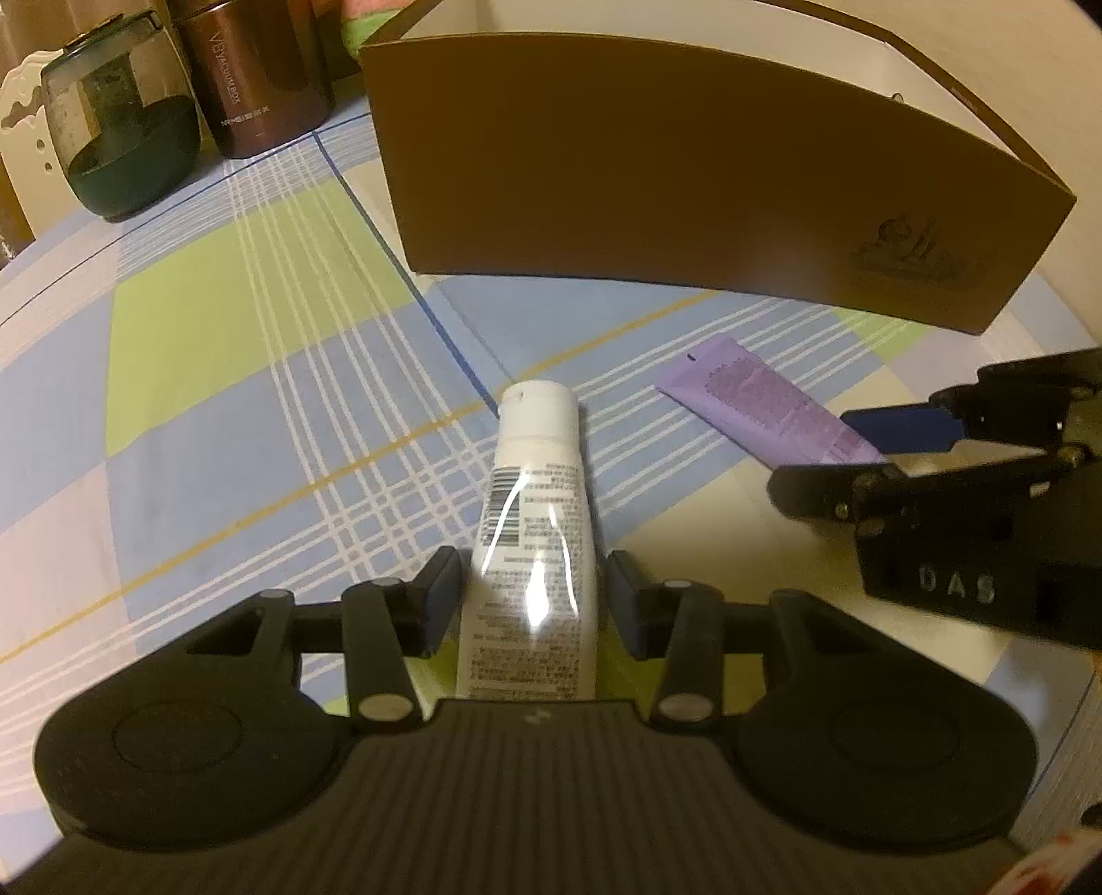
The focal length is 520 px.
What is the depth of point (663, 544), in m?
0.17
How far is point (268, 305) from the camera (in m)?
0.23
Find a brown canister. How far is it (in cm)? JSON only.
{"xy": [262, 69], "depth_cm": 26.6}
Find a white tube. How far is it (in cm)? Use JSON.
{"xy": [534, 544], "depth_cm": 14.6}
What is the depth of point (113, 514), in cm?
16.8
